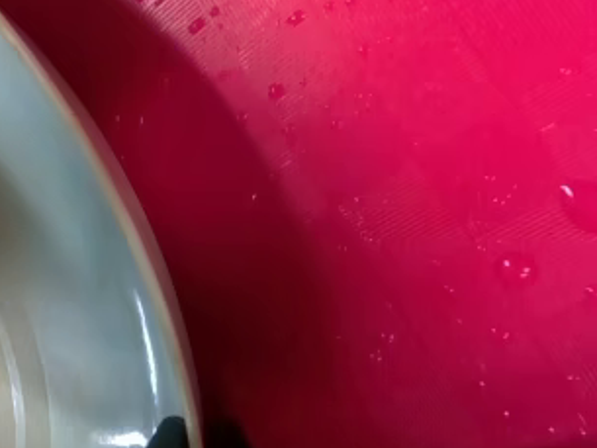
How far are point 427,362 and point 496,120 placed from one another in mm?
32

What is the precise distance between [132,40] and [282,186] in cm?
2.9

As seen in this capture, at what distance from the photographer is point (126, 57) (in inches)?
3.38

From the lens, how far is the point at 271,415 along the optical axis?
9.3cm

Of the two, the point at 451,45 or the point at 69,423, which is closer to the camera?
the point at 451,45

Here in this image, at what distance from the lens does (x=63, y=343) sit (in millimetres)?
96

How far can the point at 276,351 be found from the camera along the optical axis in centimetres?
9.1

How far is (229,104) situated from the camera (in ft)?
0.277

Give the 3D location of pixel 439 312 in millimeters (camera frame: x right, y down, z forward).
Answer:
(18, 11, 85)

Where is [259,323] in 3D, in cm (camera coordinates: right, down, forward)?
(-0.6, 1.4, 9.0)

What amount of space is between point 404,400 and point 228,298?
0.090ft

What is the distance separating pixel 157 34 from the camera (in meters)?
0.084

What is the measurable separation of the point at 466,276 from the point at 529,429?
0.021m

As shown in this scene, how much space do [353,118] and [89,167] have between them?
0.122 feet

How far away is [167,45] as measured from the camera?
0.085 metres

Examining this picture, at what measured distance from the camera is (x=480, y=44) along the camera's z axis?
0.077 metres

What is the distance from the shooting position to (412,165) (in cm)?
8.2

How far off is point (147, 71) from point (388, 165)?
35mm

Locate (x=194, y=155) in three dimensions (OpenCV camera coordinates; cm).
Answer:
(-1.5, -1.0, 8.7)
